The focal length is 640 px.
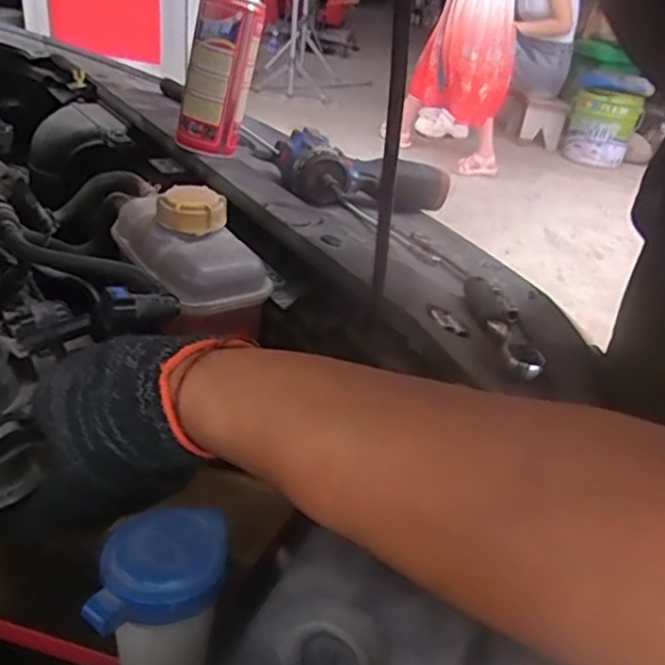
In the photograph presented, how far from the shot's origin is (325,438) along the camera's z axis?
9.39 inches

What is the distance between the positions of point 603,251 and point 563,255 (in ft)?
0.456

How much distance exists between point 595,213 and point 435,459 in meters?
2.587

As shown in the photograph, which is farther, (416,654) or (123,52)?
(123,52)

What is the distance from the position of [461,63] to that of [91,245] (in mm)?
2120

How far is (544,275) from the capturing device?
2.272 meters

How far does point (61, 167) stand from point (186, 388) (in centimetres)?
62.4

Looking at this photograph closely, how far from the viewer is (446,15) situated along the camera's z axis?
242.1 centimetres

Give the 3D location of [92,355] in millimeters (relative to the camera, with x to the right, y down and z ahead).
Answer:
(-109, 11, 289)

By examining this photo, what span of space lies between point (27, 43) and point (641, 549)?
1.155 metres

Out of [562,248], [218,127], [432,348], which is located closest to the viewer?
[432,348]

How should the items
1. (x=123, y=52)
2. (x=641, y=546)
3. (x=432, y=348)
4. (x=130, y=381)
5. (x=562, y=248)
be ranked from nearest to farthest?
(x=641, y=546) < (x=130, y=381) < (x=432, y=348) < (x=562, y=248) < (x=123, y=52)

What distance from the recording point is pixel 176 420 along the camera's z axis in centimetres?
27.3

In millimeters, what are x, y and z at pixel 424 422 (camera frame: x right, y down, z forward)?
(33, 33, 230)

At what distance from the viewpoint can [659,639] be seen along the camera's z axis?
0.167m

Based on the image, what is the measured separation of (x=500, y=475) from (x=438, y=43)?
2.544 m

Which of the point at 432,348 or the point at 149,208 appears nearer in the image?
the point at 432,348

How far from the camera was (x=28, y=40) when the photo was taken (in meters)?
1.028

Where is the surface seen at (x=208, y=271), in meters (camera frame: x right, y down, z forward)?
(-0.096, -0.047, 0.493)

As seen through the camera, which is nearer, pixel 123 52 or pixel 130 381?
pixel 130 381

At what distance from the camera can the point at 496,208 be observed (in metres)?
2.543

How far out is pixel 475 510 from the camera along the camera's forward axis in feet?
0.659

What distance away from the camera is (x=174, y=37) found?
2.628 metres
